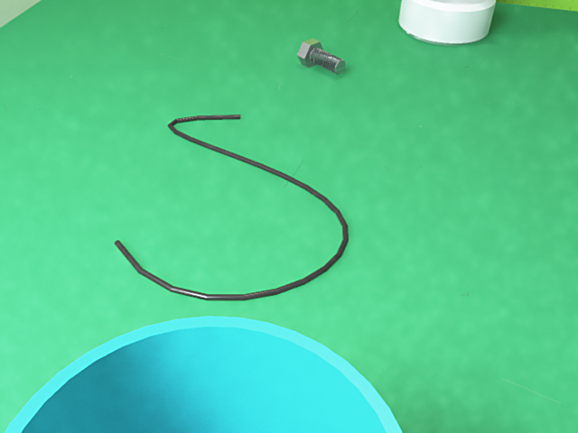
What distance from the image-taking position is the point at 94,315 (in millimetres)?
286

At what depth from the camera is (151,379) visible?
154 millimetres

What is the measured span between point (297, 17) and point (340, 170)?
0.786 ft

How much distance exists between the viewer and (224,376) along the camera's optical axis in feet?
0.524

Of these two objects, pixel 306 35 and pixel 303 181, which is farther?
pixel 306 35

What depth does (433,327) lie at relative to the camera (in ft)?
0.943

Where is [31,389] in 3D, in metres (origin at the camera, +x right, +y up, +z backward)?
(-0.105, -0.070, -0.254)

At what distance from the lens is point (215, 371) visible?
158 millimetres

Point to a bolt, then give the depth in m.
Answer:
(320, 58), 0.476 m

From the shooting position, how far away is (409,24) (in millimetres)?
535

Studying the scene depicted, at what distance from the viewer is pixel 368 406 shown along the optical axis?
0.438 feet

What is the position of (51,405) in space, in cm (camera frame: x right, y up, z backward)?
(-5.0, -4.0, -13.3)

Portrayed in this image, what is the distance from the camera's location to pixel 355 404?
0.456 feet

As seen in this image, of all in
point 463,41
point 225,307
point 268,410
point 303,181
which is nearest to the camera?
point 268,410

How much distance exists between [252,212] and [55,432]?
218mm

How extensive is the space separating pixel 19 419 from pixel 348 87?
0.378 metres

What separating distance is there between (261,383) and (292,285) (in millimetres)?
142

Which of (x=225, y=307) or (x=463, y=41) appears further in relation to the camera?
(x=463, y=41)
